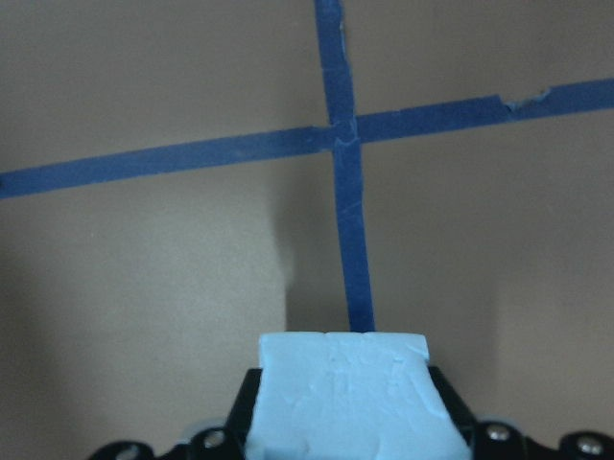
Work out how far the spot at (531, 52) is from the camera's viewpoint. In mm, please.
148 millimetres
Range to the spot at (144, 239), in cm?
17.9 centimetres
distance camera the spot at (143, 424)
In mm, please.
203 millimetres
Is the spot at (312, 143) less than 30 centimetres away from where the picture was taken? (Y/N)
Y
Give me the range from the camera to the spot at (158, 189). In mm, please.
172 millimetres
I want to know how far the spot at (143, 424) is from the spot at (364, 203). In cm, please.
14.2 centimetres
